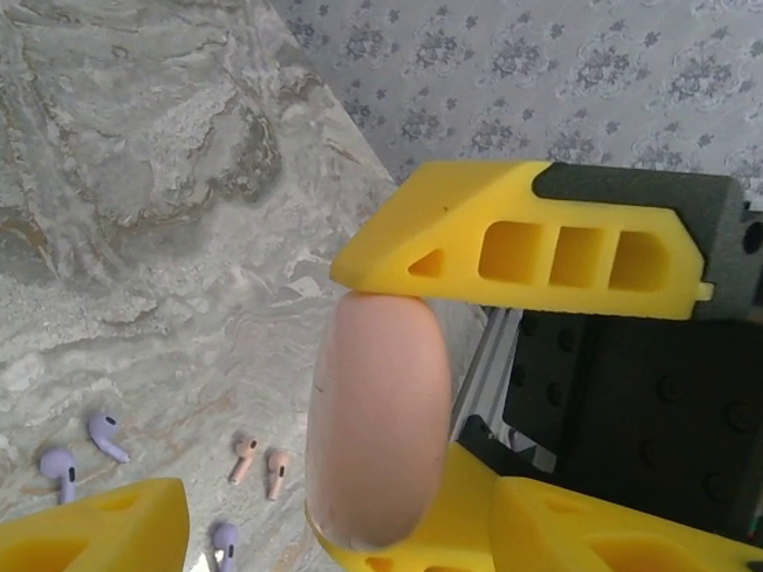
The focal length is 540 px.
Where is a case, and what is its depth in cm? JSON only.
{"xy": [379, 414], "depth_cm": 8.4}
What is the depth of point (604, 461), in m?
0.136
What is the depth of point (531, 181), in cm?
9.0
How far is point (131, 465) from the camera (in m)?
0.314
